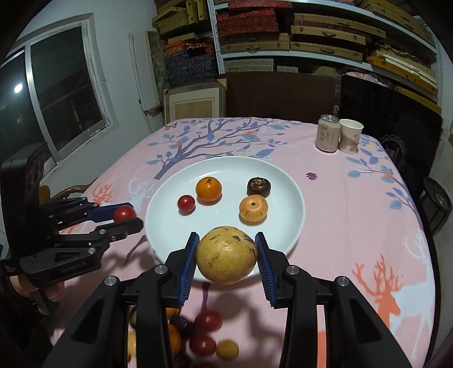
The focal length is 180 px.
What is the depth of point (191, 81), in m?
1.366
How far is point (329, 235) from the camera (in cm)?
23.5
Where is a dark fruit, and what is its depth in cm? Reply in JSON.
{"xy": [208, 321], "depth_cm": 15.2}
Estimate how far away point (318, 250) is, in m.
0.221
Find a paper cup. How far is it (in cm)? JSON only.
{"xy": [351, 128], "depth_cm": 33.8}
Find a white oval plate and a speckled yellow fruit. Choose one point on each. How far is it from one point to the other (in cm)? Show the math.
White oval plate: at (169, 229), depth ≈ 27.3 cm
Speckled yellow fruit: at (227, 253), depth ≈ 9.3 cm
Offset across the image ≈ 10.0 cm
Depth offset = 27.3 − 9.3 = 18.0 cm
Total distance = √(offset across the image² + depth offset²) = √(10.0² + 18.0²) = 20.6 cm
